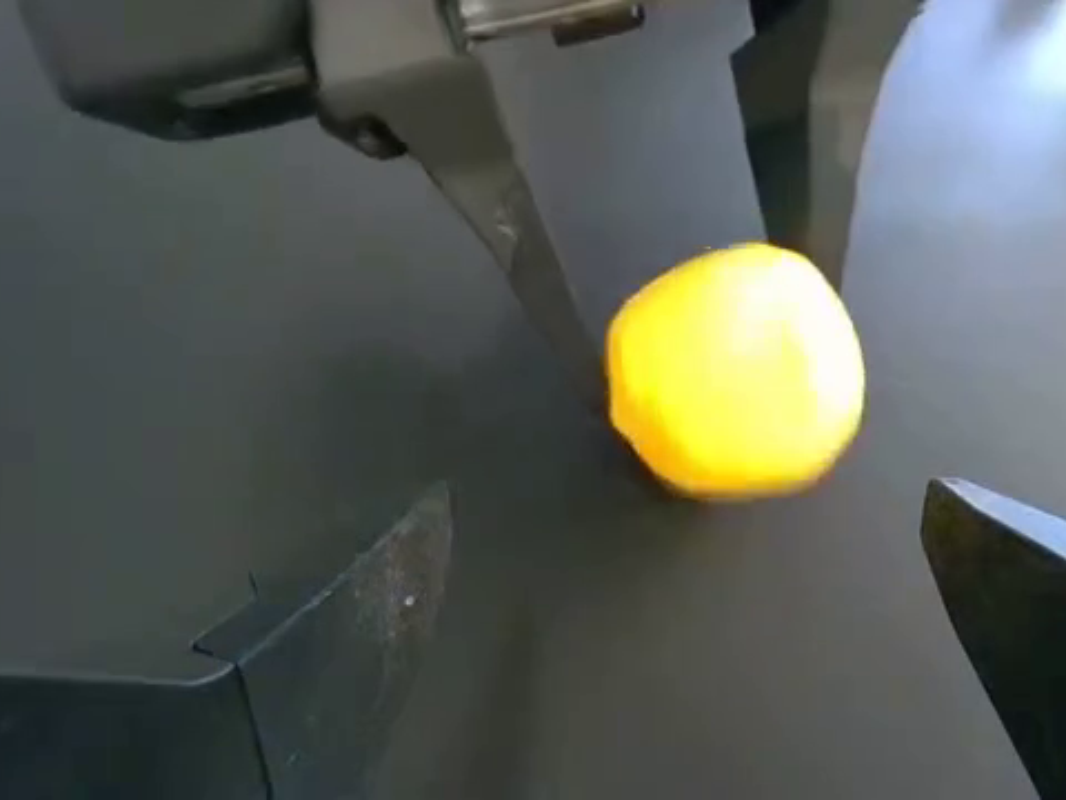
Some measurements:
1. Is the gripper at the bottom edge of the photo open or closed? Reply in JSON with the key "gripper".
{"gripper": "open"}
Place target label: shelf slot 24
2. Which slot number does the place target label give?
Slot 24
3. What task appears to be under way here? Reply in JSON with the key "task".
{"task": "picking up or placing a yellow roundish object with grippers"}
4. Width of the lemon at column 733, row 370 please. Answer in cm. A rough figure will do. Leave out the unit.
5
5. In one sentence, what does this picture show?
A bright yellow, roundish object sits on a dark grey surface, with dark gripper fingers reaching in from the top and bottom of the view.
